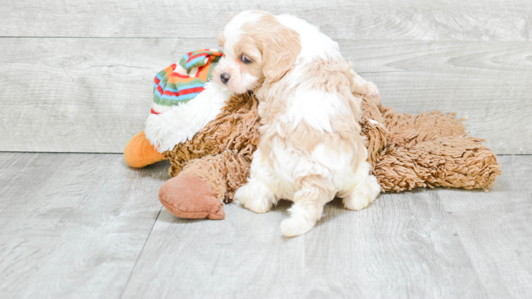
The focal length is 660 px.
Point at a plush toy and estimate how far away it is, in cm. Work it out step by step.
Pixel: (234, 139)
Endpoints: (134, 136), (494, 157)
Span in pixels = √((494 − 134)² + (157 − 136)²) = 361 px
Real span ≈ 37.9 cm
Depth = focal length × real span / span in pixels = 660 × 37.9 / 361 = 69.3 cm
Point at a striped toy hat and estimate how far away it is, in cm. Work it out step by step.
Pixel: (183, 79)
Endpoints: (152, 106), (217, 50)
Span in pixels = √((217 − 152)² + (106 − 50)²) = 86 px
Real span ≈ 9.0 cm
Depth = focal length × real span / span in pixels = 660 × 9.0 / 86 = 69.1 cm
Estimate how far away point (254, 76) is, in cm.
65.4
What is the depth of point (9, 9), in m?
0.757
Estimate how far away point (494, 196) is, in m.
0.712
